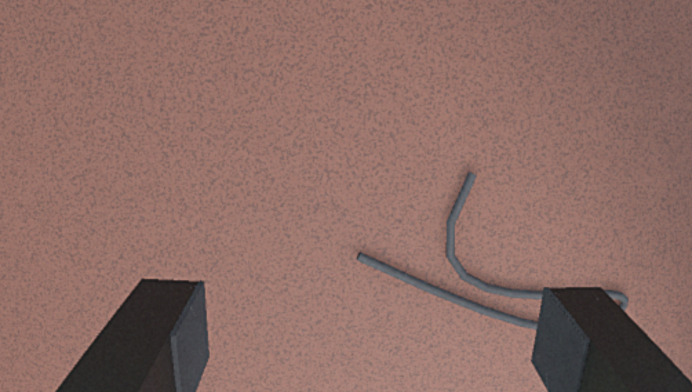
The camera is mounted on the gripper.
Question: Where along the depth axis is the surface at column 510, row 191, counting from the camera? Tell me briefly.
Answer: Somewhere near 27.6 cm.

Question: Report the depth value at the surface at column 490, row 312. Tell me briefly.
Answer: Close to 28.5 cm.

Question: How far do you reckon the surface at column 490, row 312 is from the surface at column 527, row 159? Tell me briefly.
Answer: Around 7.8 cm, point to point.

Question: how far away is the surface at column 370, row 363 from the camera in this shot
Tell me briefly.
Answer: 29.3 cm, roughly.

